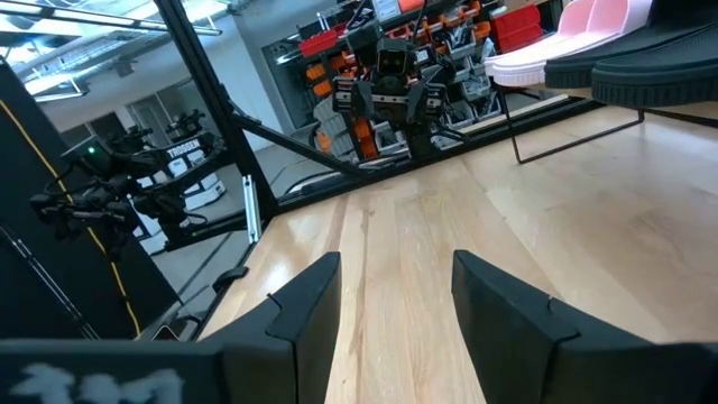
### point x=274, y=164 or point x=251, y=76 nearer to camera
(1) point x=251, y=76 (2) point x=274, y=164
(2) point x=274, y=164

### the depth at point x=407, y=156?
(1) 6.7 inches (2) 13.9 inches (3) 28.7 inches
(3) 28.7 inches

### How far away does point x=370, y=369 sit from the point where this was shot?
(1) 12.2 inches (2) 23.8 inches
(1) 12.2 inches

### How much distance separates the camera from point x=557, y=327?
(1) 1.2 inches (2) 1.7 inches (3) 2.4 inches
(3) 2.4 inches

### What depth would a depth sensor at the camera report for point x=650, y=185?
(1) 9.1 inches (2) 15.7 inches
(2) 15.7 inches

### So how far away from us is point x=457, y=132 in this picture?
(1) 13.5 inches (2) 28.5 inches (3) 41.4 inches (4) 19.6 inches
(2) 28.5 inches

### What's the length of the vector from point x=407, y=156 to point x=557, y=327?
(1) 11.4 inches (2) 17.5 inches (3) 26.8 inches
(3) 26.8 inches

